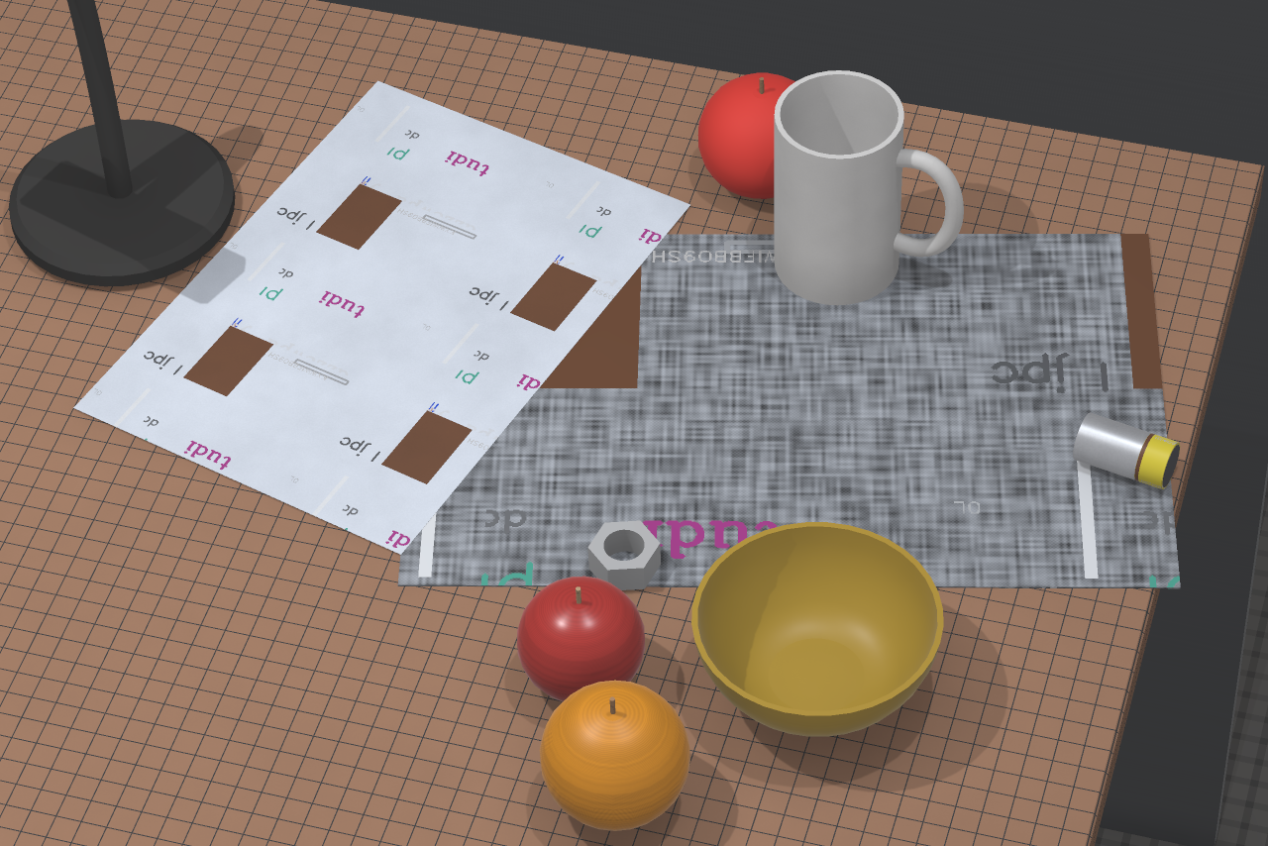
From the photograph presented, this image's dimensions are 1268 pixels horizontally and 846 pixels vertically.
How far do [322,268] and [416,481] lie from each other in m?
0.170

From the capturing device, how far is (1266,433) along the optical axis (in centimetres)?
266.7

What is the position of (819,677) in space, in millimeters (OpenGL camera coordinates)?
(93, -127, -1955)

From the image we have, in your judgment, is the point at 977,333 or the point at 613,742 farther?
the point at 977,333

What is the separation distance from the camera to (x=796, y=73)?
100.28 inches

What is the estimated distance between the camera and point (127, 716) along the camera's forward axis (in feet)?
6.410

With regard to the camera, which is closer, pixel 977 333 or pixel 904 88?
pixel 977 333

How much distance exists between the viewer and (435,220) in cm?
218.6

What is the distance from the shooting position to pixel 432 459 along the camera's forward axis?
2.064 metres

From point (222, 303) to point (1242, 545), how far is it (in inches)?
35.71

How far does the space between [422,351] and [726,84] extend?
230 mm

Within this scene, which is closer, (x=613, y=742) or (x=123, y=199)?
(x=613, y=742)

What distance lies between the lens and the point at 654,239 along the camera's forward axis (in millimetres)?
2172

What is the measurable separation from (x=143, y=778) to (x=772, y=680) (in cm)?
31.6

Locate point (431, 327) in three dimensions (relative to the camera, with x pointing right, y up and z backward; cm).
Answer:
(-11.0, 5.2, -213.0)

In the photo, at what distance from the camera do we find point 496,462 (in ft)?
6.766

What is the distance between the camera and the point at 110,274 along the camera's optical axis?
2.147 meters
